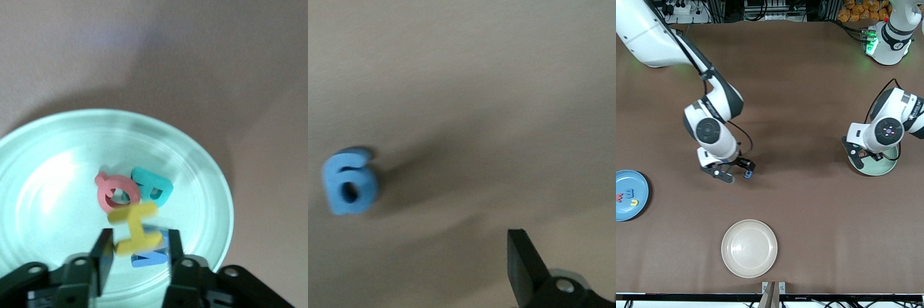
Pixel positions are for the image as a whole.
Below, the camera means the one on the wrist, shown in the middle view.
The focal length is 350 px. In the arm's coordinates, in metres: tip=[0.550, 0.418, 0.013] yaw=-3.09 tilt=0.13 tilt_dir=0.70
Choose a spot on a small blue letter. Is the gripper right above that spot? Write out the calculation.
Small blue letter: pixel (350, 182)
Where the gripper would land: (412, 216)
Gap right in the image ≈ -0.031 m
Gap up in the image ≈ 0.019 m
Image right, in the arm's axes = (cos(yaw), sin(yaw)) = (cos(-3.09), sin(-3.09)) = (-0.999, -0.052)
Image up, in the arm's axes = (-sin(yaw), cos(yaw)) = (0.052, -0.999)
Move = gap right * image right + gap up * image up = -0.031 * (-0.999, -0.052) + 0.019 * (0.052, -0.999) = (0.032, -0.017) m
Goal = tip + move = (0.550, 0.418) + (0.032, -0.017) = (0.582, 0.401) m
Length of the move = sqrt(0.032^2 + (-0.017)^2) = 0.036 m
Lined up (within 0.02 m)? 0.036 >= 0.02, so no
